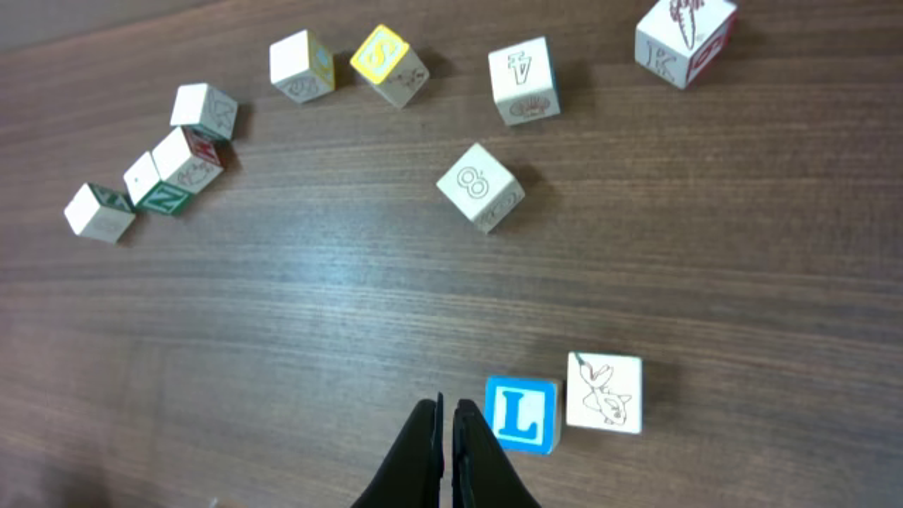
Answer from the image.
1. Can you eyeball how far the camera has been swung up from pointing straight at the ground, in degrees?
23 deg.
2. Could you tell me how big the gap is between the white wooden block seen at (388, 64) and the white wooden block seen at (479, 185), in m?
0.07 m.
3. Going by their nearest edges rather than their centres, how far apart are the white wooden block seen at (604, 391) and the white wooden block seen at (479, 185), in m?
0.08 m.
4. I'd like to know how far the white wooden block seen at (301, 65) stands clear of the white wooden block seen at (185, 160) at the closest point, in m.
0.07 m.
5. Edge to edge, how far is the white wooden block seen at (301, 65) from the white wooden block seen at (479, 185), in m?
0.12 m.
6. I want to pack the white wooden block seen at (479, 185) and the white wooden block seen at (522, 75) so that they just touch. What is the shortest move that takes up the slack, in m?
0.02 m.
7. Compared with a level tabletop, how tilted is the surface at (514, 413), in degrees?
2 deg.
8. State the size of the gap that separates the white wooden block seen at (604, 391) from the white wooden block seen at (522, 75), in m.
0.12 m.
